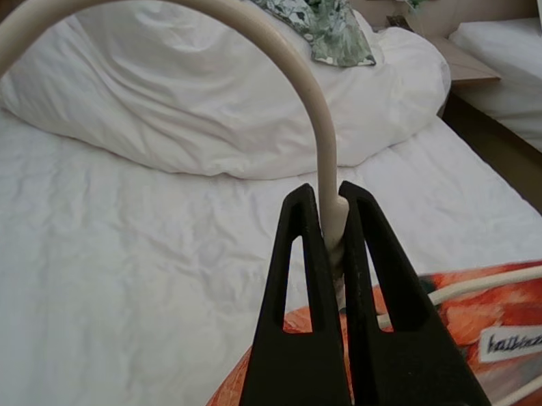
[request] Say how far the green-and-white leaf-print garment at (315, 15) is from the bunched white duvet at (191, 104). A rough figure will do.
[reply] 12 inches
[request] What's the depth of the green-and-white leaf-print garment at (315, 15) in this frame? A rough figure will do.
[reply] 36 inches
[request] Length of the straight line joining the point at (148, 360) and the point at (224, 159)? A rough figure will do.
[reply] 17 inches
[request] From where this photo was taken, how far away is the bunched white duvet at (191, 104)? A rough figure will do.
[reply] 35 inches
